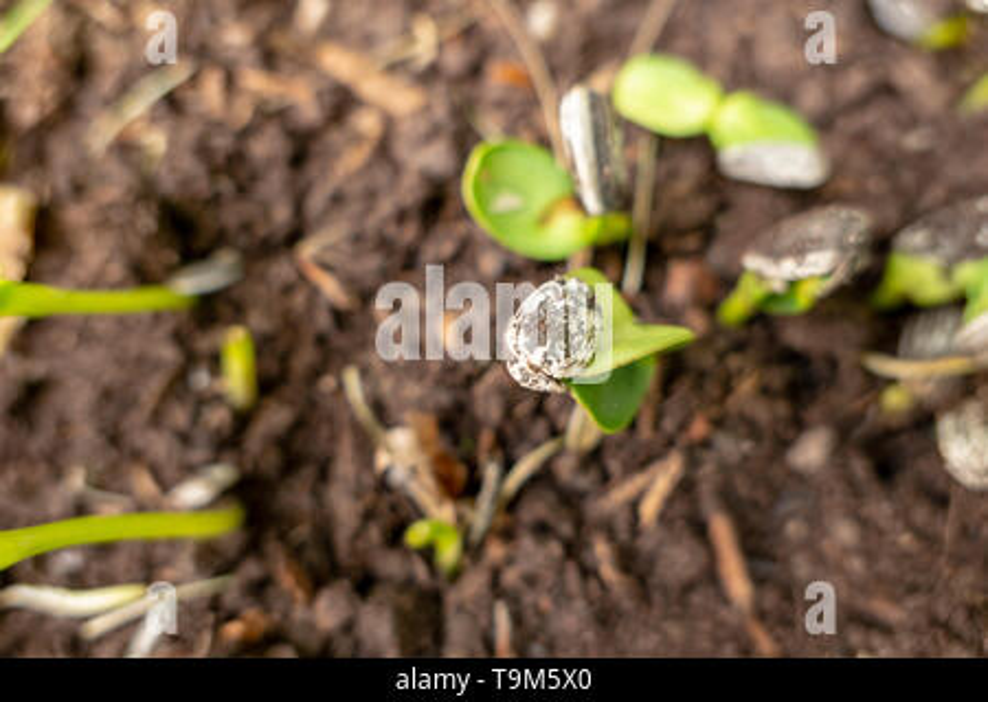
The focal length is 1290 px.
What gripper opening do I need for the green seedling leaf at [622, 360]? In m, please. Just the number.
Answer: 0.008
What gripper opening do I need for the seed shell on sprout at [593, 150]? In m, please. Just the number.
Answer: 0.005
Say the depth of the sunflower seedling at [723, 121]. In m, please. Just the number.
Answer: 0.131
What distance separates the green seedling leaf at [622, 360] from the seed shell on sprout at [593, 150]? In m, please. Just the number.
Answer: 0.024
